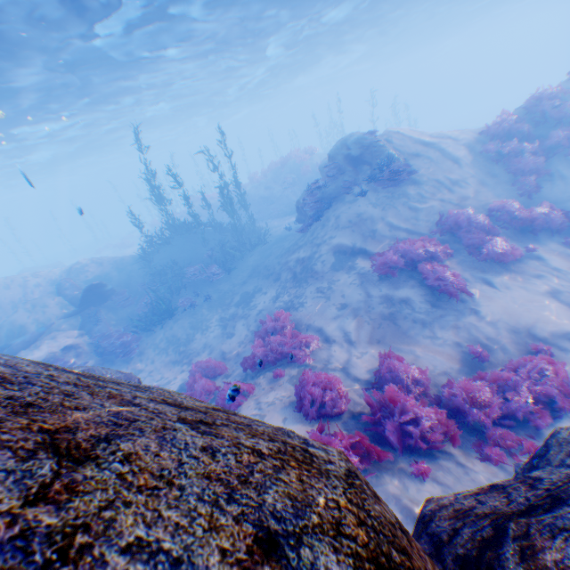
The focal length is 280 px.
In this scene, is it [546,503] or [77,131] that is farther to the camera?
[77,131]

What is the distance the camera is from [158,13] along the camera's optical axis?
14047 millimetres

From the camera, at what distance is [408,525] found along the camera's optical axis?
3783mm

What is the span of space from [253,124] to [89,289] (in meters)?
78.5

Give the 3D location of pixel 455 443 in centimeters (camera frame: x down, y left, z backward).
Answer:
(279, -299, -500)

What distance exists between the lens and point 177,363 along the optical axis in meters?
13.0

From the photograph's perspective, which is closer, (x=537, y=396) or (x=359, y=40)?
(x=537, y=396)

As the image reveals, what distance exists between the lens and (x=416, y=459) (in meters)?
4.70

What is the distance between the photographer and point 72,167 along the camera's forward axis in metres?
49.1

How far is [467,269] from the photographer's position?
29.9 feet

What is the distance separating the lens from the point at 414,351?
7461 mm

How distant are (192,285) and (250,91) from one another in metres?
33.0

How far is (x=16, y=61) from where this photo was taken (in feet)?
45.5

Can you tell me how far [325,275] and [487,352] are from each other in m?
5.74

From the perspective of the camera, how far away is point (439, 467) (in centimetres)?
455

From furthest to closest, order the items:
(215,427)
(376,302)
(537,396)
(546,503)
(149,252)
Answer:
(149,252) > (376,302) > (537,396) > (546,503) > (215,427)

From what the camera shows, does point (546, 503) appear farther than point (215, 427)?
Yes

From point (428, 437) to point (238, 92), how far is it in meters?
42.0

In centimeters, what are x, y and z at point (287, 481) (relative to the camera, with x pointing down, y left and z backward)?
(82, -1, -120)

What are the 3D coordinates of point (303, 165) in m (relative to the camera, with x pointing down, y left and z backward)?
(-10.82, -1.65, -25.75)

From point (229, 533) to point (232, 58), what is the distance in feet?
98.8

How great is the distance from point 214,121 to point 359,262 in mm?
52798

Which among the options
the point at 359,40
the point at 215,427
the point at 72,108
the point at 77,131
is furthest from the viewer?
the point at 359,40
